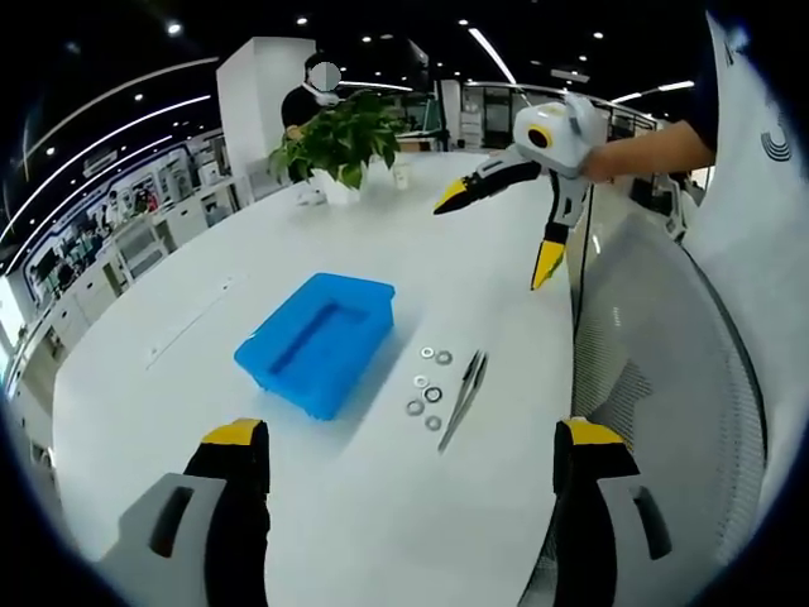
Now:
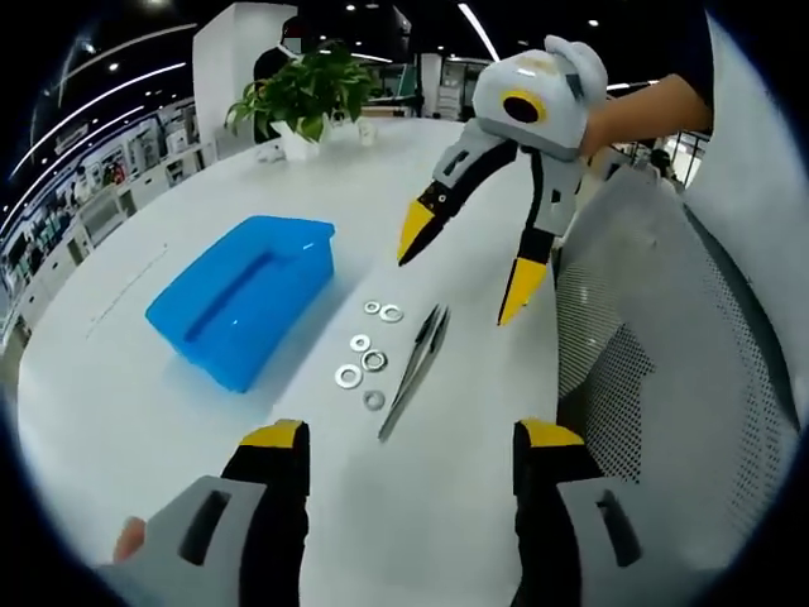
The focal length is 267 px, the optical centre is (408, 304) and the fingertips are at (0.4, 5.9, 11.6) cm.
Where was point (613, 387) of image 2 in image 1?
[615, 411]
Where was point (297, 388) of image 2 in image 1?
[374, 416]
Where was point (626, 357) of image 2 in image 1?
[625, 387]
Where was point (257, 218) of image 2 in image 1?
[323, 275]
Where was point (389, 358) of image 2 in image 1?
[443, 392]
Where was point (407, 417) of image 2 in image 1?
[459, 434]
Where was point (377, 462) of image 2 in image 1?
[437, 472]
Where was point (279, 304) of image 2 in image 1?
[357, 353]
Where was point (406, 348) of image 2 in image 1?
[456, 384]
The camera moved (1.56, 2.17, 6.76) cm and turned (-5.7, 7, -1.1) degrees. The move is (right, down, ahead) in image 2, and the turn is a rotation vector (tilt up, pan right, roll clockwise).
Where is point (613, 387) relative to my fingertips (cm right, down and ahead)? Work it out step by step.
Same point in image 1: (615, 411)
Lens distortion: too large to triangulate
Estimated depth ~ 16.3 cm
Right of the camera ~ 16.8 cm
Down from the camera ~ 6.8 cm
Offset = (right, down, depth) - fingertips = (16.8, 6.8, 16.3) - (0.4, 5.9, 11.6) = (16.4, 0.9, 4.7) cm
Between the fingers? no
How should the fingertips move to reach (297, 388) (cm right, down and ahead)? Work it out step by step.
Same point in image 1: (374, 416)
Lens distortion: too large to triangulate
Estimated depth ~ 17.2 cm
Right of the camera ~ -7.9 cm
Down from the camera ~ 6.0 cm
Offset = (right, down, depth) - fingertips = (-7.9, 6.0, 17.2) - (0.4, 5.9, 11.6) = (-8.3, 0.1, 5.6) cm
Between the fingers? no
